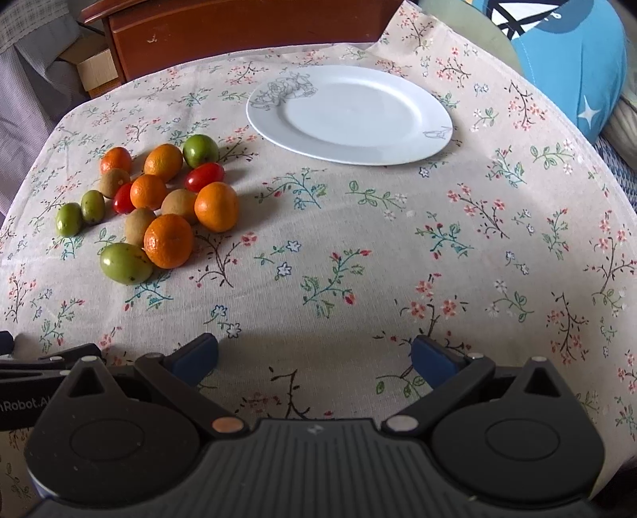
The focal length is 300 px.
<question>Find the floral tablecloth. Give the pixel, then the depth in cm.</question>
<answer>column 398, row 239, 19.4 centimeters</answer>
